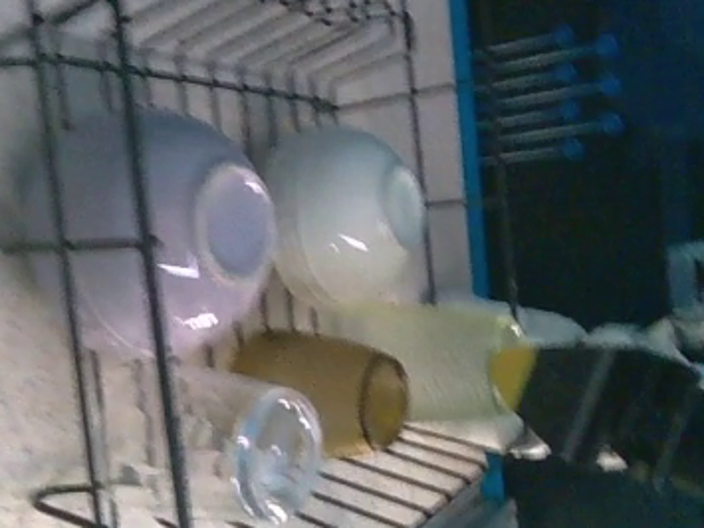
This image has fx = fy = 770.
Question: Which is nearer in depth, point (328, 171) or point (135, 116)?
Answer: point (135, 116)

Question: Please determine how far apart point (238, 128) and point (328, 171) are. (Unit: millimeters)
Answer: 73 mm

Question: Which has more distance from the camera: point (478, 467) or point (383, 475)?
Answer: point (478, 467)

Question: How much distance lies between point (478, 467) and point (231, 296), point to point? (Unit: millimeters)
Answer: 515 mm

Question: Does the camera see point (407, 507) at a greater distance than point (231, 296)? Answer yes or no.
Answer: yes

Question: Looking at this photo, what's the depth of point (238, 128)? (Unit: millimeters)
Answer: 469 mm

